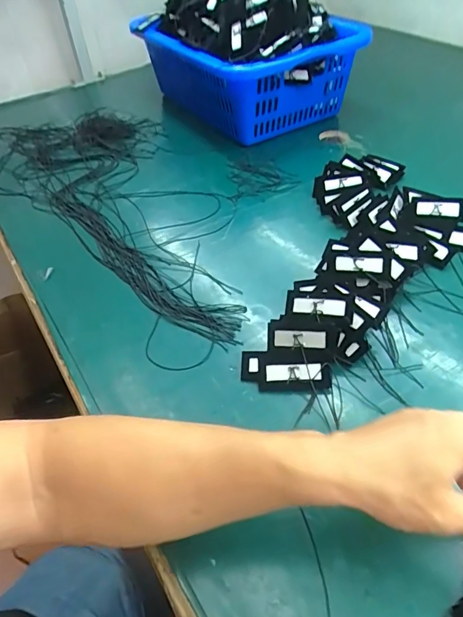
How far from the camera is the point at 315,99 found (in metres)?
0.833

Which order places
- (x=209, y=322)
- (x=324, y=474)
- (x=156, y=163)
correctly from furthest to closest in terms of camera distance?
(x=156, y=163)
(x=209, y=322)
(x=324, y=474)

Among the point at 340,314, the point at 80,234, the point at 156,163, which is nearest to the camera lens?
the point at 340,314

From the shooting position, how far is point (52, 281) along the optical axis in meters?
0.606

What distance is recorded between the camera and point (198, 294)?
22.18 inches

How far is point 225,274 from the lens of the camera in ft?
1.942

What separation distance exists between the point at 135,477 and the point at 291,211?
497mm

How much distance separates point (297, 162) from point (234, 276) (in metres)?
0.306

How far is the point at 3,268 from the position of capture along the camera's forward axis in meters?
1.322

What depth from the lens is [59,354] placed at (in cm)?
50.6

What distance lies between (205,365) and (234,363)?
3.3 centimetres

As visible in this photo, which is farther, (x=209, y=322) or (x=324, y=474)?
(x=209, y=322)

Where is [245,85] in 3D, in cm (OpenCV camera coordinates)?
(2.3, -37.1, 73.1)

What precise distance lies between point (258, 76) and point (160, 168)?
0.765ft

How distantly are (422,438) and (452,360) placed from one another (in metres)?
0.201

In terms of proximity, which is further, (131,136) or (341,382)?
(131,136)

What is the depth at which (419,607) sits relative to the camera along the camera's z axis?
0.315m

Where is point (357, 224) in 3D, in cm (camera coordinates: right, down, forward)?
(17.9, -12.0, 62.4)

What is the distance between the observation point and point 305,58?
744 millimetres

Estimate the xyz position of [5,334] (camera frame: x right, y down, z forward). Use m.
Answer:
(-0.559, 0.064, 1.089)

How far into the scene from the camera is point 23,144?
0.908m

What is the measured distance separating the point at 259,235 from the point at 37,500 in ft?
1.463

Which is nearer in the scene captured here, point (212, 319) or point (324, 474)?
point (324, 474)
